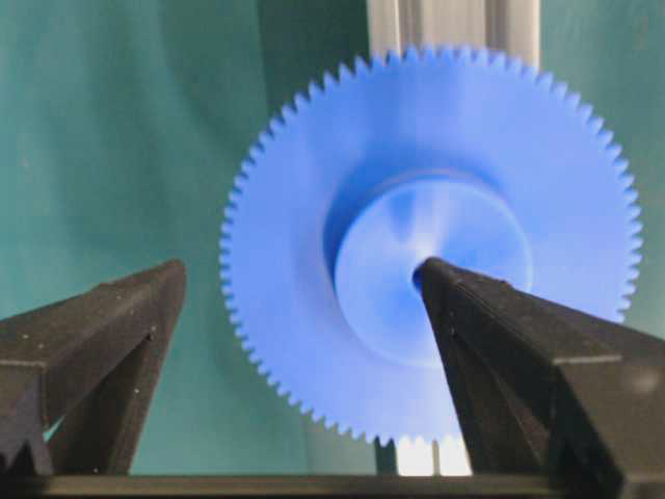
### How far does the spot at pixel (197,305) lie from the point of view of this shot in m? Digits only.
0.247

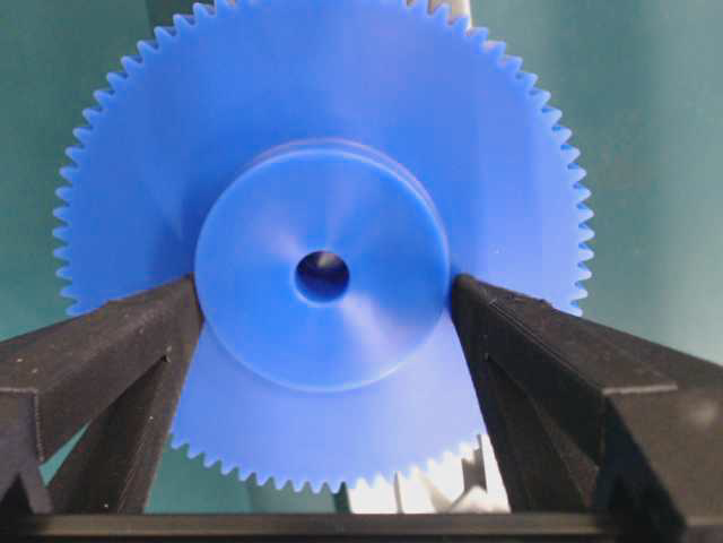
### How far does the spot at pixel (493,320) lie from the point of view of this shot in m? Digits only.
0.136

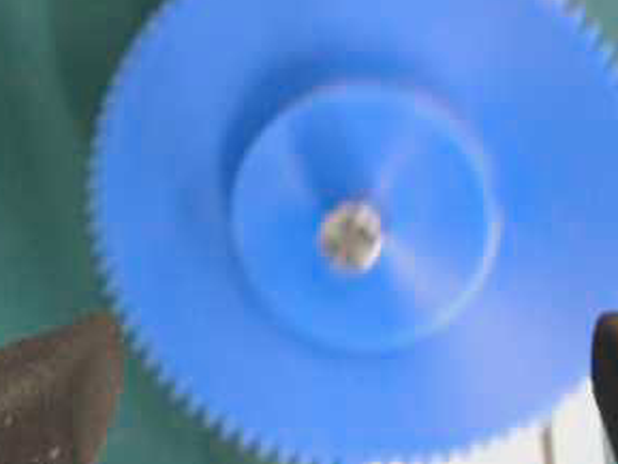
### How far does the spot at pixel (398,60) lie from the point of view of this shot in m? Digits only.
0.211

